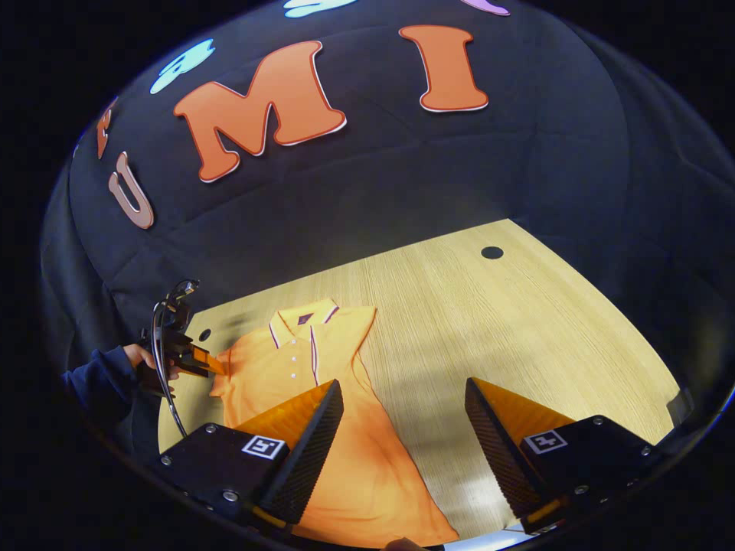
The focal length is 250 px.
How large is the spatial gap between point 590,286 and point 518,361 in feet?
0.818

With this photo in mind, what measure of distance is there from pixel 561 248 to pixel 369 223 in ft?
1.883

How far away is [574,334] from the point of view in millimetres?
281

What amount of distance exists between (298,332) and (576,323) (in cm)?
53.6

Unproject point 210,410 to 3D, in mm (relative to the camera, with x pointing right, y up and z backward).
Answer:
(-352, -321, -372)

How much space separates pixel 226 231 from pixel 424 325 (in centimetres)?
52.9

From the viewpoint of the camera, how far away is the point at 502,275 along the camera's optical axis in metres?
0.452

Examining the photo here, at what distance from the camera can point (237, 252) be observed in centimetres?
59.3

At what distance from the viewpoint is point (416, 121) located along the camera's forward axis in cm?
39.5

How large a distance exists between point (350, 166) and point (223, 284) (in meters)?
0.535

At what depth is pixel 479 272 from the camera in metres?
0.485

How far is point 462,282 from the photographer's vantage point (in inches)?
18.76

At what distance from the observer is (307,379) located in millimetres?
391

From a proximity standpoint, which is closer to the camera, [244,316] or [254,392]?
[254,392]

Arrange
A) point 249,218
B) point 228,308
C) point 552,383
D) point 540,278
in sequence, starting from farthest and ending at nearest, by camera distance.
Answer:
point 228,308
point 249,218
point 540,278
point 552,383

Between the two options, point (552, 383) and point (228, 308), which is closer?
point (552, 383)

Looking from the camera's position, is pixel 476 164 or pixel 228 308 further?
pixel 228 308

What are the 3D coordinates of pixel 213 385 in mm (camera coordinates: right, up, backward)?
(-356, -272, -423)

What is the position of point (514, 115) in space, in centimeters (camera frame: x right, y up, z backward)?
(31.4, 41.9, -36.4)

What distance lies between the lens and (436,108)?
372 mm

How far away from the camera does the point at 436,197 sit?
1.772 feet

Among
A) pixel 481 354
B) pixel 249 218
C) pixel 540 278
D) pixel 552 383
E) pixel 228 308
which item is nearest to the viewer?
pixel 552 383

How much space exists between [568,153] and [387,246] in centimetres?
59.9
